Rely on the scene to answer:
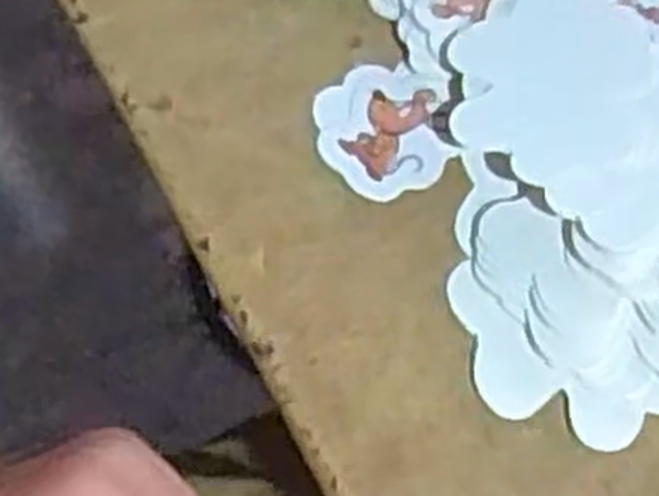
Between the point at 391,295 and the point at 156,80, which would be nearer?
the point at 391,295

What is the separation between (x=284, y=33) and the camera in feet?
1.078

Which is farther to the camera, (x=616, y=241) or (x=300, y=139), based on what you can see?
(x=300, y=139)

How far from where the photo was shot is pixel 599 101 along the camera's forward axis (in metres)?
0.298

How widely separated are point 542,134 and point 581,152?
0.037 ft

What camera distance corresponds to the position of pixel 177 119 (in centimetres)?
31.9

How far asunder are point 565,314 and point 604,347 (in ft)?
0.043

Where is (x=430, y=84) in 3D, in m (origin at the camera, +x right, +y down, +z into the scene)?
(0.027, -0.044, 0.313)

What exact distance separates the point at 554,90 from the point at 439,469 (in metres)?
0.104

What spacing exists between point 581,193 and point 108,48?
0.137m

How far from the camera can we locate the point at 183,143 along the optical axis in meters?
0.315

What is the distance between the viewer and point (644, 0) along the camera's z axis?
0.321m

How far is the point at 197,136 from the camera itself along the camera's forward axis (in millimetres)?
316

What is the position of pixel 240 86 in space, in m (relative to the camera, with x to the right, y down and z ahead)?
(-0.024, -0.044, 0.323)

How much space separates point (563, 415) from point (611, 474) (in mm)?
18

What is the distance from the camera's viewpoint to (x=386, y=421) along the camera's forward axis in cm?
27.5

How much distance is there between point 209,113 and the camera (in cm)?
31.9

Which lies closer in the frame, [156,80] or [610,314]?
[610,314]

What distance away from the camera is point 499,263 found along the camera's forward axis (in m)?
0.289

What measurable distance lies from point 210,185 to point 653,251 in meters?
0.116

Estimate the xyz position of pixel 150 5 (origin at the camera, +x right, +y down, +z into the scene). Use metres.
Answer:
(-0.050, -0.068, 0.337)
